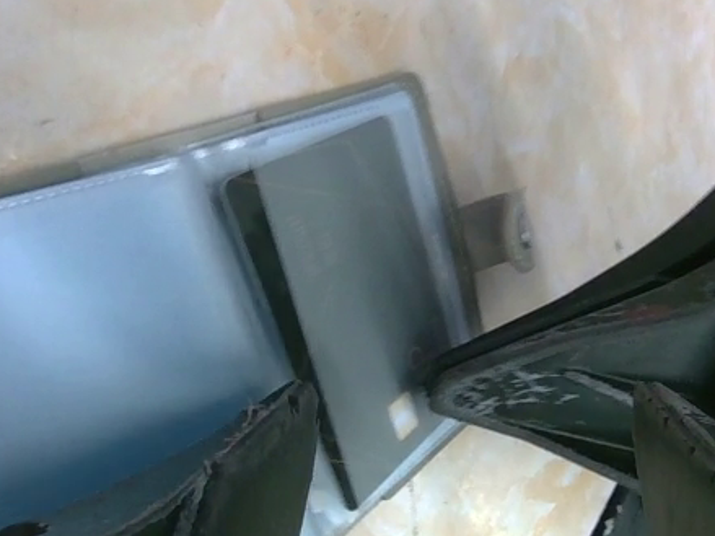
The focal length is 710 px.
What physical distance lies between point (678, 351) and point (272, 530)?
111 millimetres

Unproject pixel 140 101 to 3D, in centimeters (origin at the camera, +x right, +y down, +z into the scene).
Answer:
(-4.2, -3.2, 14.9)

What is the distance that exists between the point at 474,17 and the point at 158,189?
130 millimetres

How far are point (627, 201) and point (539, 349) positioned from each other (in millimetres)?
158

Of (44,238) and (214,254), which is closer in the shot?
(44,238)

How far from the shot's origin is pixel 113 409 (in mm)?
133

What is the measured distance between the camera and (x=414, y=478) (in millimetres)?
200

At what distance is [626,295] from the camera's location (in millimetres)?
172

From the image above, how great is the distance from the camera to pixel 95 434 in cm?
13.0

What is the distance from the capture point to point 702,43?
369mm

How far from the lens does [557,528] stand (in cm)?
25.3

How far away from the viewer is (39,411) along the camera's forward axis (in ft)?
0.41

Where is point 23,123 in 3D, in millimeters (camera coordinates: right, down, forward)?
(-57, -25, 134)

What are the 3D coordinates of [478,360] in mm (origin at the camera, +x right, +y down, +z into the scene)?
(31, 24, 178)

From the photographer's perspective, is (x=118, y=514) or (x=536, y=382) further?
(x=536, y=382)

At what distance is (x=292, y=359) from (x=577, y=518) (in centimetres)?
16.4

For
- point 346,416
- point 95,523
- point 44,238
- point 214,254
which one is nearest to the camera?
point 95,523

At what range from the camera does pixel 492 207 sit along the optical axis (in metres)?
0.21

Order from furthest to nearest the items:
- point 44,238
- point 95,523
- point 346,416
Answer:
1. point 346,416
2. point 44,238
3. point 95,523

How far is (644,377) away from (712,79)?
279mm

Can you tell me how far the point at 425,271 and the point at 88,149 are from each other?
0.09 m

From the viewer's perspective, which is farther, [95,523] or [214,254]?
[214,254]

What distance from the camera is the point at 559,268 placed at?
25.8 centimetres
